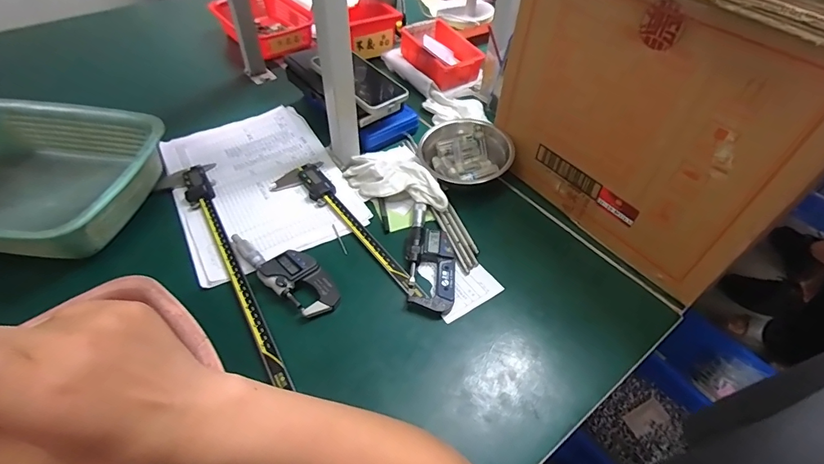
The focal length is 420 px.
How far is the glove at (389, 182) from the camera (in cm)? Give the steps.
Endpoints: (342, 175), (444, 194)
True span ≈ 14.0 cm
Span in pixels = √((444 − 342)² + (194 − 175)²) = 104 px
Depth = focal length × true span ÷ span in pixels = 420 × 14.0 ÷ 104 = 56.5 cm
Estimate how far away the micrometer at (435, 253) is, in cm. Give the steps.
Endpoints: (426, 205), (425, 308)
True span ≈ 12.4 cm
Span in pixels = √((426 − 425)² + (308 − 205)²) = 103 px
Depth = focal length × true span ÷ span in pixels = 420 × 12.4 ÷ 103 = 50.6 cm
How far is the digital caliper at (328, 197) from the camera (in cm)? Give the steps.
Endpoints: (274, 181), (425, 295)
True span ≈ 23.6 cm
Span in pixels = √((425 − 274)² + (295 − 181)²) = 189 px
Depth = focal length × true span ÷ span in pixels = 420 × 23.6 ÷ 189 = 52.4 cm
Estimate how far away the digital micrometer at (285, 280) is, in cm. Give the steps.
Endpoints: (235, 234), (330, 311)
True span ≈ 14.1 cm
Span in pixels = √((330 − 235)² + (311 − 234)²) = 122 px
Depth = focal length × true span ÷ span in pixels = 420 × 14.1 ÷ 122 = 48.5 cm
